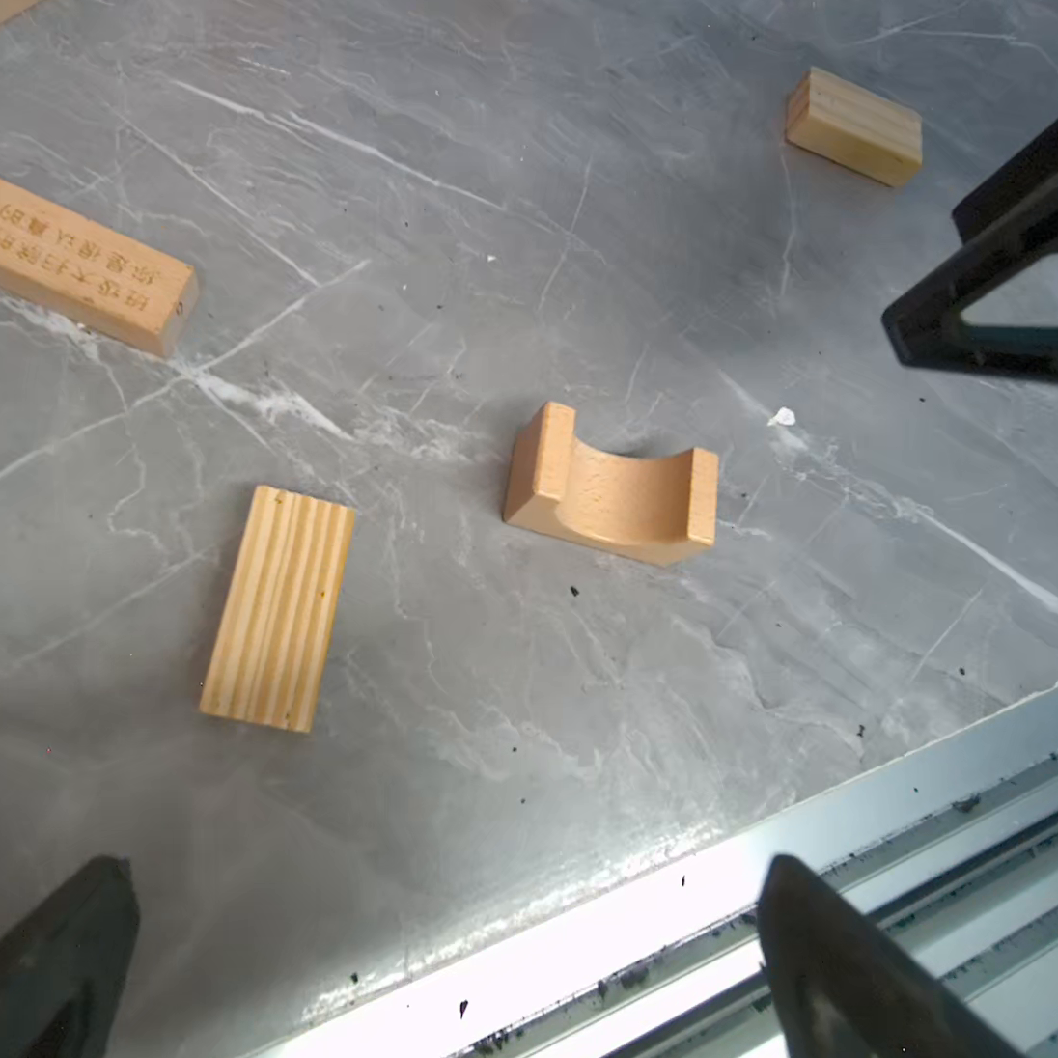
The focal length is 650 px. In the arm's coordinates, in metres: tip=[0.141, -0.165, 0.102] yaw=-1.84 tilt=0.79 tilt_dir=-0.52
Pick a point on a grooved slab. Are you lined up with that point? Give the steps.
Grooved slab: pixel (280, 608)
Where the gripper would land if lowered vertically: (359, 819)
Error right in the picture ≈ -0.025 m
Error up in the picture ≈ 0.052 m
Picture right, in the arm's axes = (cos(yaw), sin(yaw)) = (cos(-1.84), sin(-1.84)) = (-0.266, -0.964)
Picture up, in the arm's axes = (-sin(yaw), cos(yaw)) = (0.964, -0.266)
Move = error right × picture right + error up × picture up = -0.025 × (-0.266, -0.964) + 0.052 × (0.964, -0.266) = (0.057, 0.010) m
Goal = tip + move = (0.141, -0.165) + (0.057, 0.010) = (0.198, -0.155) m
Length of the move = √(0.057² + 0.010²) = 0.058 m
Lined up (within 0.02 m)? 0.058 ≥ 0.02, so no
